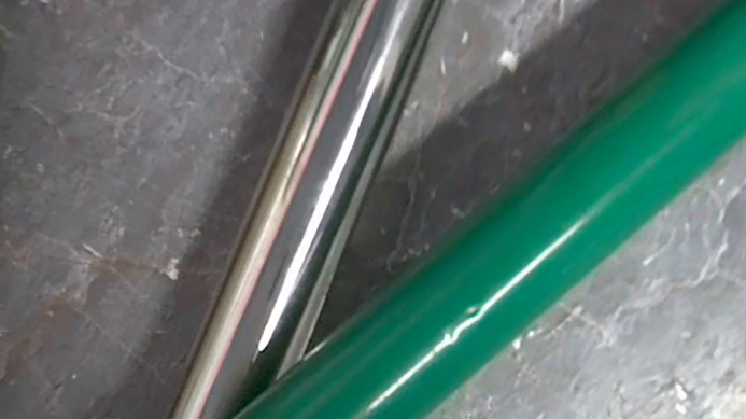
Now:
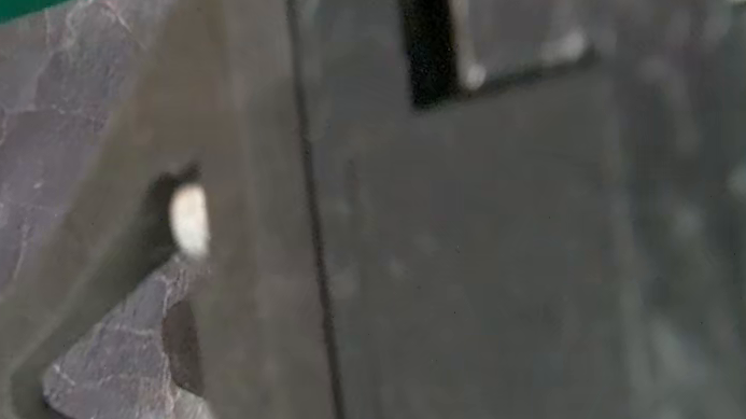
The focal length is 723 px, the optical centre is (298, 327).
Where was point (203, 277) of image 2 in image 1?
moved
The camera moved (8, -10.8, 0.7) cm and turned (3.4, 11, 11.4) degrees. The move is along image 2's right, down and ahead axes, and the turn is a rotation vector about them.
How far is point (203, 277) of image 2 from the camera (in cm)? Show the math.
Match in image 1: it moved, so can't triangulate
Depth: about 6.9 cm
